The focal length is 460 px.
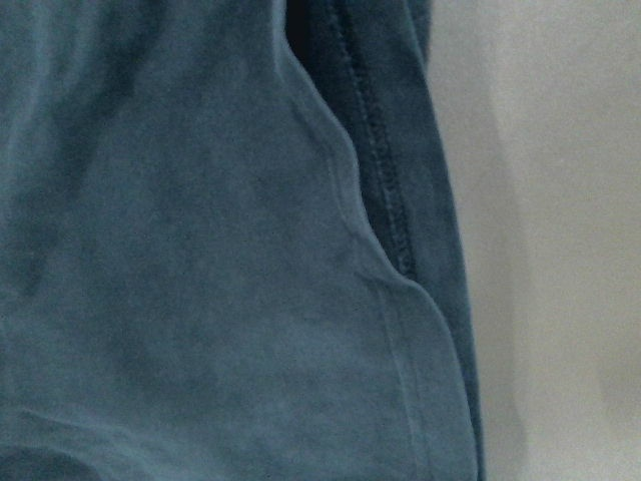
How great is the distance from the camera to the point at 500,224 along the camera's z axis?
148 mm

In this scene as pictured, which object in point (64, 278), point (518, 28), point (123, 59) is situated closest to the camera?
point (518, 28)

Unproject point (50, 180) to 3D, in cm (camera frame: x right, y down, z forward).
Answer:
(-10.5, -2.3, 17.9)

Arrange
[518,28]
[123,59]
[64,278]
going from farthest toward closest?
1. [64,278]
2. [123,59]
3. [518,28]

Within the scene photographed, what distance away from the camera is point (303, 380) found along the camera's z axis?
0.559 feet

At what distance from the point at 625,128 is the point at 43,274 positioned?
21.7cm

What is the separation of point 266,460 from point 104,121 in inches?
5.66

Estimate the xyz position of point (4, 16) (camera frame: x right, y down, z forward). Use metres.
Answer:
(-0.118, -0.083, 0.171)

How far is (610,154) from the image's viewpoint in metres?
0.135

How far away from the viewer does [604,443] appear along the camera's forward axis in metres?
0.153

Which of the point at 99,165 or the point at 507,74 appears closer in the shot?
the point at 507,74

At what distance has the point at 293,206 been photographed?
0.516ft

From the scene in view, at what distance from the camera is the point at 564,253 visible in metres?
0.145

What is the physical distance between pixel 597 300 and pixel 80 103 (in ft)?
0.617

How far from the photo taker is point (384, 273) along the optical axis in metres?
0.152

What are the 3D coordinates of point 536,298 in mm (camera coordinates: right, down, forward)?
(69, 19, 150)

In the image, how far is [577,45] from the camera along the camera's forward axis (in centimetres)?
13.2

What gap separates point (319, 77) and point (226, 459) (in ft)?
0.492

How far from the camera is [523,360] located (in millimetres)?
155

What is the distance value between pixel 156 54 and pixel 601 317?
171 millimetres

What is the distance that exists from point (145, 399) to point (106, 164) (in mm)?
94

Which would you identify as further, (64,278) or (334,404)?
(64,278)

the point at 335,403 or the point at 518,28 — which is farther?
the point at 335,403
